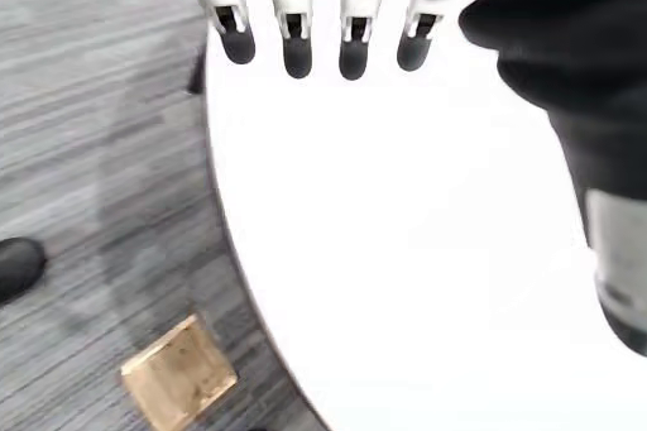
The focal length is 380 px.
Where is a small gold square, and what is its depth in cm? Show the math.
Position in the image: (180, 374)
Edges: (154, 341), (204, 410)
Span in the image = √((204 - 154)² + (410 - 341)²) = 85 px
True span ≈ 11.3 cm
Distance from the camera = focal length · true span / span in the image = 380 · 11.3 / 85 = 50.5 cm
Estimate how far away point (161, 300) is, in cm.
54.2
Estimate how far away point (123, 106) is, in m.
0.58
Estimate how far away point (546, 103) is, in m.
0.07
